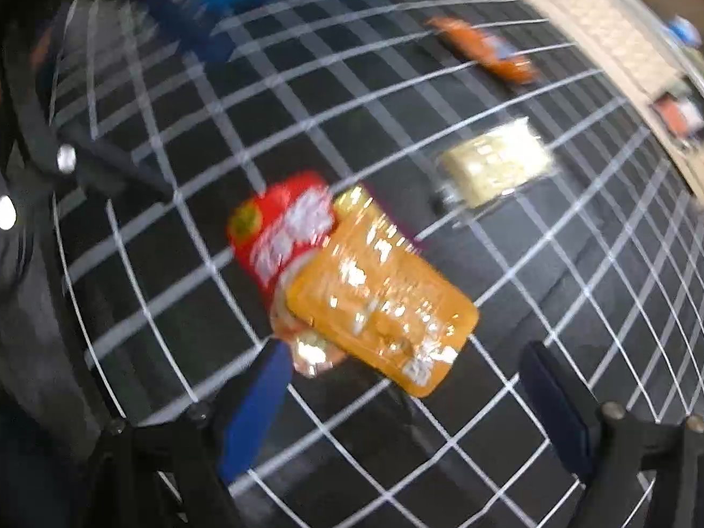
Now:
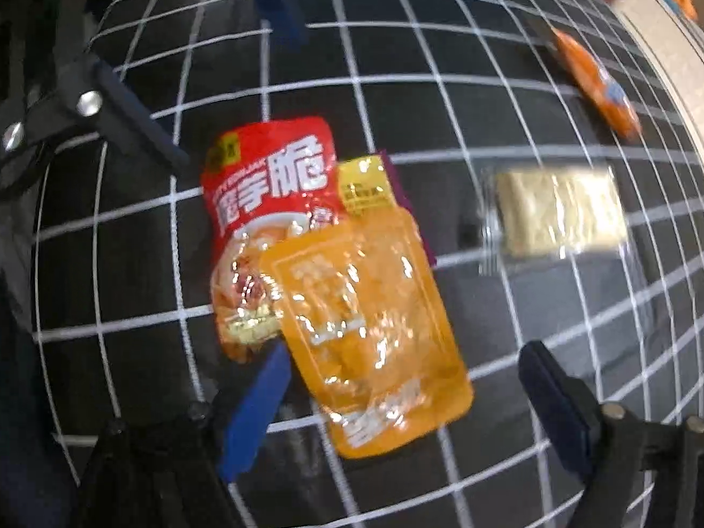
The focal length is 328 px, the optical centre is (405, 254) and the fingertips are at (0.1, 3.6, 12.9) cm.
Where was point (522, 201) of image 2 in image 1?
[465, 169]
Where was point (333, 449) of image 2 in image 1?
[410, 396]
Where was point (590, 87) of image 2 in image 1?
[483, 54]
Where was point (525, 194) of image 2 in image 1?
[465, 163]
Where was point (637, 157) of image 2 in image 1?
[542, 92]
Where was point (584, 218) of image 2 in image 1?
[514, 162]
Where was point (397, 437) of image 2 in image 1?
[445, 362]
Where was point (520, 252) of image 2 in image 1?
[478, 203]
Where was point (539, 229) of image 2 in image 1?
[484, 183]
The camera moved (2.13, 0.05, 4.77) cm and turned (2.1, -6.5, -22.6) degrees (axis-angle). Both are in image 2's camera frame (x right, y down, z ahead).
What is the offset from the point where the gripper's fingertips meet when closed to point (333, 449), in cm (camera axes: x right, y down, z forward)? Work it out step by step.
In image 1: (410, 396)
Lens distortion: too large to triangulate
Estimated depth ≈ 11.1 cm
Right of the camera ≈ -2.9 cm
Down from the camera ≈ 7.7 cm
Offset = (right, down, depth) − fingertips = (-2.9, 7.7, 11.1) − (0.1, 3.6, 12.9) = (-3.0, 4.1, -1.8) cm
Between the fingers? no
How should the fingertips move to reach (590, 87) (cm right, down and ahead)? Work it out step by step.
In image 1: (483, 54)
Lens distortion: too large to triangulate
Estimated depth ≈ 18.9 cm
Right of the camera ≈ 13.5 cm
Down from the camera ≈ -12.3 cm
Offset = (right, down, depth) − fingertips = (13.5, -12.3, 18.9) − (0.1, 3.6, 12.9) = (13.4, -15.9, 6.0) cm
Between the fingers? no
